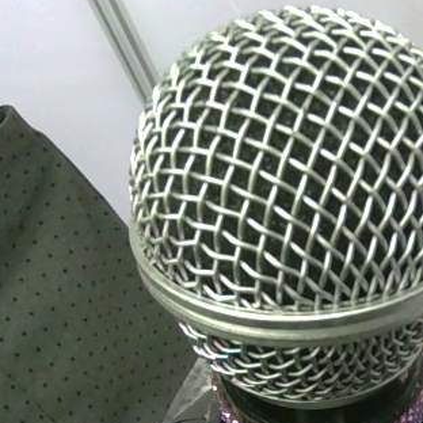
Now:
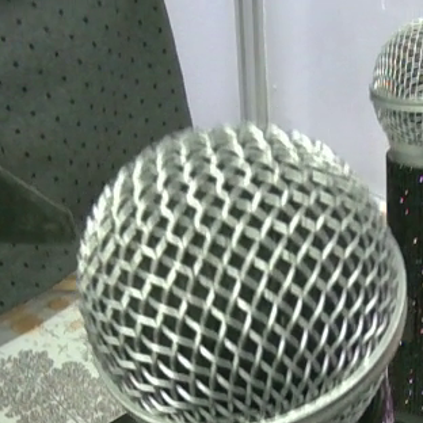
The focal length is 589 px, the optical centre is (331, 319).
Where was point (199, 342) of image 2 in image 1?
moved
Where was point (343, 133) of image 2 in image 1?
hidden
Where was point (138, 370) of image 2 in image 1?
moved
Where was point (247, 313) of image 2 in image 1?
moved
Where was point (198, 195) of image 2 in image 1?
moved
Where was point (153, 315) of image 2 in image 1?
moved
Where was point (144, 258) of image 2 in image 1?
moved
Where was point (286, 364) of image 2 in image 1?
moved
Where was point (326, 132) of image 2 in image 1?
hidden
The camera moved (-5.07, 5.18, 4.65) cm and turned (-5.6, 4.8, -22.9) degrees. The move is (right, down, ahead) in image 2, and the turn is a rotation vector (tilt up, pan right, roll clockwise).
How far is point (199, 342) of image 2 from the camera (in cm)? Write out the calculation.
In image 1: it moved, so can't triangulate
Depth by eye ≈ 7.7 cm
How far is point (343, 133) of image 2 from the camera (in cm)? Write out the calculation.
In image 1: hidden, so can't triangulate
Depth by eye ≈ 84.7 cm
